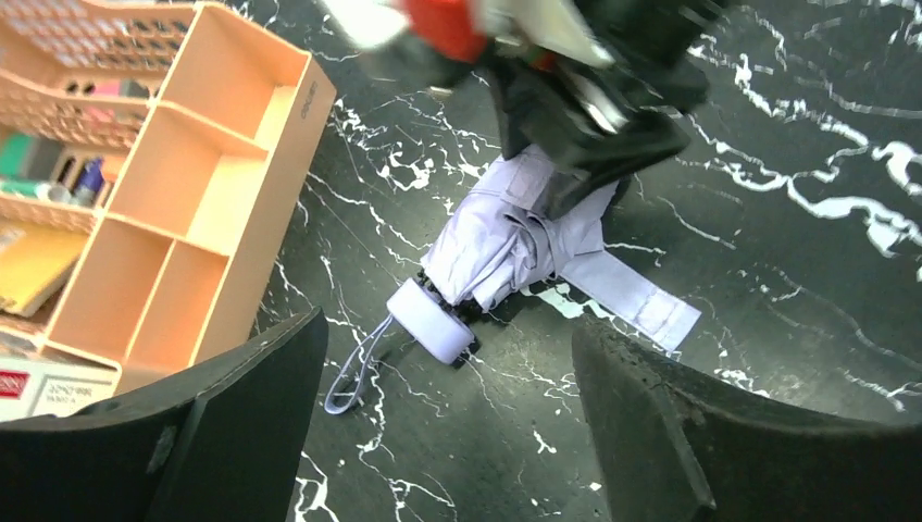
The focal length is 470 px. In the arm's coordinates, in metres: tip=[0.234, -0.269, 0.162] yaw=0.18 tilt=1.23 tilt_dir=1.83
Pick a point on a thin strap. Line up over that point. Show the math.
Thin strap: pixel (334, 408)
Where the gripper would land: (504, 374)
Offset right in the image: about -0.110 m
Offset up in the image: about -0.019 m
Image right, in the arm's axes = (cos(yaw), sin(yaw)) = (cos(0.18), sin(0.18)) = (0.984, 0.179)
Image up, in the arm's axes = (-sin(yaw), cos(yaw)) = (-0.179, 0.984)
Move = offset right * image right + offset up * image up = -0.110 * (0.984, 0.179) + (-0.019) * (-0.179, 0.984) = (-0.105, -0.038) m
Goal = tip + move = (0.234, -0.269) + (-0.105, -0.038) = (0.129, -0.307) m
Length of the move = sqrt((-0.105)^2 + (-0.038)^2) = 0.112 m
Lined up already (within 0.02 m)? 0.112 >= 0.02, so no
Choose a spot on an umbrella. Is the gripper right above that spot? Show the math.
Umbrella: pixel (503, 249)
Where the gripper would land: (504, 374)
Offset right in the image: about 0.008 m
Offset up in the image: about 0.063 m
Image right, in the arm's axes = (cos(yaw), sin(yaw)) = (cos(0.18), sin(0.18)) = (0.984, 0.179)
Image up, in the arm's axes = (-sin(yaw), cos(yaw)) = (-0.179, 0.984)
Move = offset right * image right + offset up * image up = 0.008 * (0.984, 0.179) + 0.063 * (-0.179, 0.984) = (-0.003, 0.063) m
Goal = tip + move = (0.234, -0.269) + (-0.003, 0.063) = (0.231, -0.206) m
Length of the move = sqrt((-0.003)^2 + 0.063^2) = 0.063 m
Lined up (within 0.02 m)? 0.063 >= 0.02, so no
